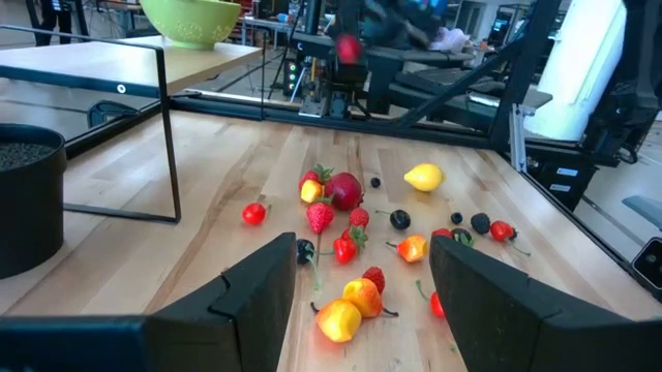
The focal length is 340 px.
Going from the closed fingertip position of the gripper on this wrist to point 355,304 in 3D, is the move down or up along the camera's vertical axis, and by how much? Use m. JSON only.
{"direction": "down", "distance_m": 0.081}

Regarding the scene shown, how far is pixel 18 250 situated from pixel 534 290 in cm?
37.4

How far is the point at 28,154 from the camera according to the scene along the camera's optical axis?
0.289m

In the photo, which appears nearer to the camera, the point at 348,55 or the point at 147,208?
the point at 147,208

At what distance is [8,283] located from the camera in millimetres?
279

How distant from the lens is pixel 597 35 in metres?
1.050

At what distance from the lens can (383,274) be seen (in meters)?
0.326

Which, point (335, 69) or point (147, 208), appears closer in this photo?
point (147, 208)

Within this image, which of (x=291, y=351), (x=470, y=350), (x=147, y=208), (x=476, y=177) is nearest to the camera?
(x=470, y=350)

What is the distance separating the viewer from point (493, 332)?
7.2 cm

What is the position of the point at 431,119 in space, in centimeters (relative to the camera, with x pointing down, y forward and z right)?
(-17.8, 84.9, 24.8)

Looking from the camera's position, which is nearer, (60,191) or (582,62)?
(60,191)

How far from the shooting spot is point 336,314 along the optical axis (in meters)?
0.268

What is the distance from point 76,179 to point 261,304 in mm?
481

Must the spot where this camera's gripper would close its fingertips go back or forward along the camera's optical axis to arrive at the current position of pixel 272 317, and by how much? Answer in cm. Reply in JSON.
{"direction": "back", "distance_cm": 3.0}

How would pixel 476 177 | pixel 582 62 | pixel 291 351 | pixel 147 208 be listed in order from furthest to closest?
pixel 582 62, pixel 476 177, pixel 147 208, pixel 291 351

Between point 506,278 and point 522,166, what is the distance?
0.709 meters

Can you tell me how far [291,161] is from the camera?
553 mm

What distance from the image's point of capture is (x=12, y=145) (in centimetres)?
30.0

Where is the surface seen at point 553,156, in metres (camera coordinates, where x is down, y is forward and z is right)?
(-0.083, 0.837, 0.554)

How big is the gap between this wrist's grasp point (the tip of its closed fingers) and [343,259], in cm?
25.2

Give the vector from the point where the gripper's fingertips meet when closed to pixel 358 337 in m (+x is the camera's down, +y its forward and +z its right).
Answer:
(0.107, 0.174, 0.011)

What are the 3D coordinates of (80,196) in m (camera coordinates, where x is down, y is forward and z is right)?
(0.009, 0.399, -0.306)

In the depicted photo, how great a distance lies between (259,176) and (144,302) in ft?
0.826

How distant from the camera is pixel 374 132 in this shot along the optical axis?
74.4cm

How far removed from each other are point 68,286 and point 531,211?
0.586m

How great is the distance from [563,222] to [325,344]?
0.427 meters
